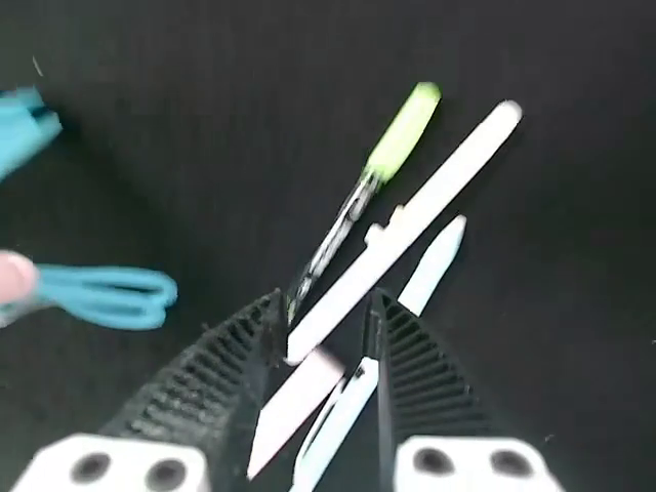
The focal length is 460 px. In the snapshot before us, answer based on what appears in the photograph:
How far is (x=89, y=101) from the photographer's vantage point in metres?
0.238

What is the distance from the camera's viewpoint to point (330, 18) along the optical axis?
0.711 ft

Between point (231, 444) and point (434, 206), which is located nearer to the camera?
point (231, 444)

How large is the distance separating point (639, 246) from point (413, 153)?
99mm

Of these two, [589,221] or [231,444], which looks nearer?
[231,444]

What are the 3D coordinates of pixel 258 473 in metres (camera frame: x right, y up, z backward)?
(-0.029, -0.108, -0.216)

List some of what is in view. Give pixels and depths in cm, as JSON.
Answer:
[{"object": "white pen", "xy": [410, 220], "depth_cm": 20.5}]

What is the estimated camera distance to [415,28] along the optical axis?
209 mm

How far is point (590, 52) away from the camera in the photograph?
195mm

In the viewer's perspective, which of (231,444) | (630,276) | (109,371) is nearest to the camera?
(231,444)

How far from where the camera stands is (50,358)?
0.237 meters

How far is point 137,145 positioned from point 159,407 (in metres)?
0.176

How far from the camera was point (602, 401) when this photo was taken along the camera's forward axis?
0.190 metres

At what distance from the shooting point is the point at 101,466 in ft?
0.243

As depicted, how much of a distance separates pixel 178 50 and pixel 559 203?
7.46 inches

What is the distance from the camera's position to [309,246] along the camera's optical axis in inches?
8.43

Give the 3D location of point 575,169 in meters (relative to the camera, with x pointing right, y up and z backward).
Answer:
(0.105, 0.029, -0.194)

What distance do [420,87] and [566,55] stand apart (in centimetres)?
6.1
